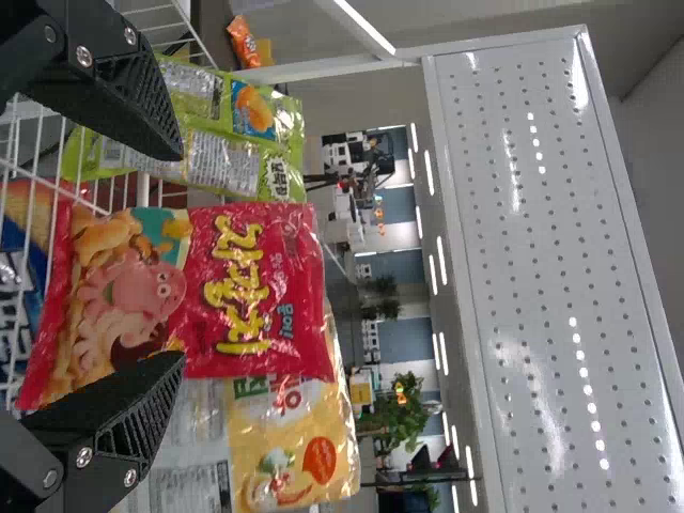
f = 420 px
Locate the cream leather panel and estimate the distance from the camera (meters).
Not in this picture
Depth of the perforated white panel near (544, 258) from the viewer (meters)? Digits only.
0.418
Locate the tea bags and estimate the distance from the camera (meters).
Not in frame
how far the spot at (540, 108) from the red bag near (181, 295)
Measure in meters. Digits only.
0.411
